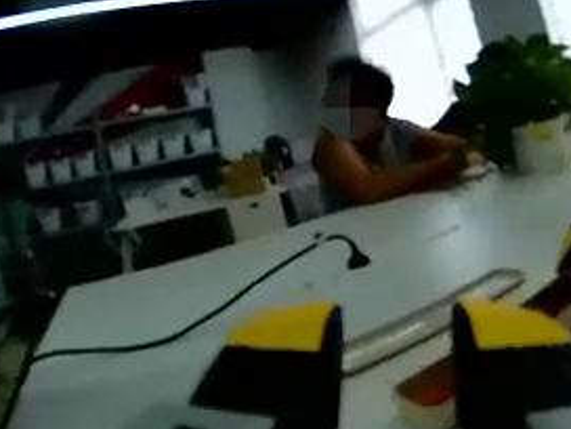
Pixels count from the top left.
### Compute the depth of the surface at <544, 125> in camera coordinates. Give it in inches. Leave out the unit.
36.1

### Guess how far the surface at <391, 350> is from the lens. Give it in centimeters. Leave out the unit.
38.2

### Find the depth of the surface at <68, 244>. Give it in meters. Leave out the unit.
4.596

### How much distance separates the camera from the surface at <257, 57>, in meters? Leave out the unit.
5.112

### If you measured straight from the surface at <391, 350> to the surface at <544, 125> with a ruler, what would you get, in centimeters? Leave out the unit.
82.6

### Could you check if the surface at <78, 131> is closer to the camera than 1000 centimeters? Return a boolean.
true

